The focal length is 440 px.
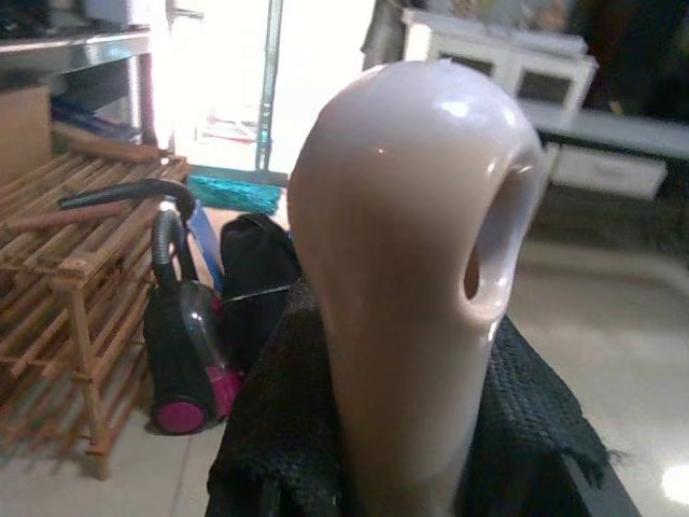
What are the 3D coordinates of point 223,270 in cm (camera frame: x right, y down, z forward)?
(-26.9, 2.8, 95.2)

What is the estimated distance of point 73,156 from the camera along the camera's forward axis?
0.94m

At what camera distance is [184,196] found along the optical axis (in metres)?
0.93

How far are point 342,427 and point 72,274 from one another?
0.67 meters

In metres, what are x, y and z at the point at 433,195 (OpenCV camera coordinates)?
(0.010, -0.008, 0.054)

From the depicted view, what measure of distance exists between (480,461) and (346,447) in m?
0.02

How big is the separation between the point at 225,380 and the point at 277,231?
34.7cm

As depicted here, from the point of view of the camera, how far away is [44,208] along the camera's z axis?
759 millimetres

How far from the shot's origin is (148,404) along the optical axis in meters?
0.96

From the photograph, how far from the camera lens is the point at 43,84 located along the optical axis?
0.99 metres

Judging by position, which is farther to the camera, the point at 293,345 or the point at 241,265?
the point at 241,265

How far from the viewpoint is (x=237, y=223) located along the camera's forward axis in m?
1.02

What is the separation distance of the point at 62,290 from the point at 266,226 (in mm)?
477

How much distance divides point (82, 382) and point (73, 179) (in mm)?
420

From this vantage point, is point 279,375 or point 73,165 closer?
point 279,375

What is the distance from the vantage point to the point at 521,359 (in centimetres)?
6.4

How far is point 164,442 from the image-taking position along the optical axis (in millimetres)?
891

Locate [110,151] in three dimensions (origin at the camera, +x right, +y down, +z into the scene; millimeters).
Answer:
(-531, -237, 980)

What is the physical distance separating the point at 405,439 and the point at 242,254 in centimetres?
90.0

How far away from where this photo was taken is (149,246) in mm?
899
